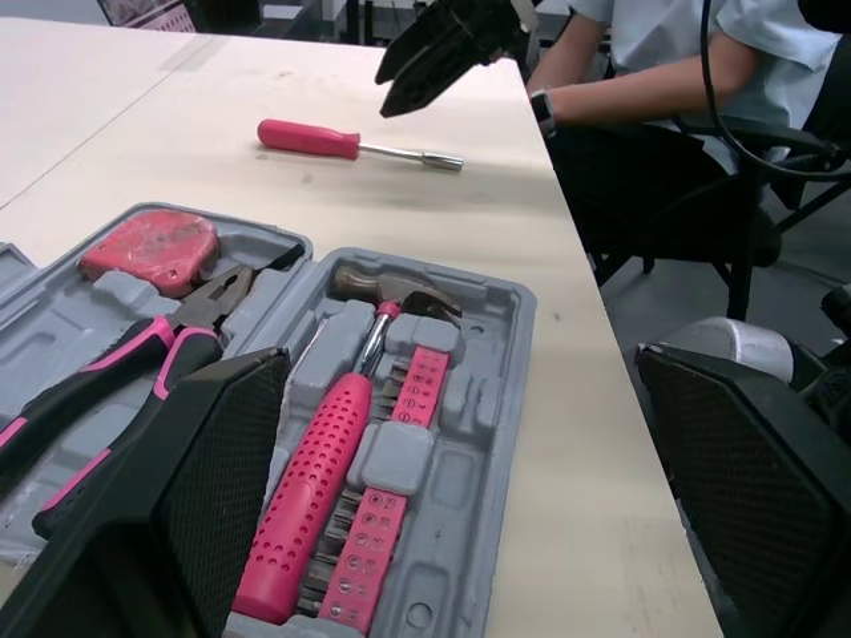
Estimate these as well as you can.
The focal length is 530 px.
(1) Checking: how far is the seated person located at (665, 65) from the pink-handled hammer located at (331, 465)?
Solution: 85.8 centimeters
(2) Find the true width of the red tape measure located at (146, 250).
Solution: 6.0 centimeters
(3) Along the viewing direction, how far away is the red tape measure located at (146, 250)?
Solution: 28.0 centimeters
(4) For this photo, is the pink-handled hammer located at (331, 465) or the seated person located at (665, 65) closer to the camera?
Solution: the pink-handled hammer
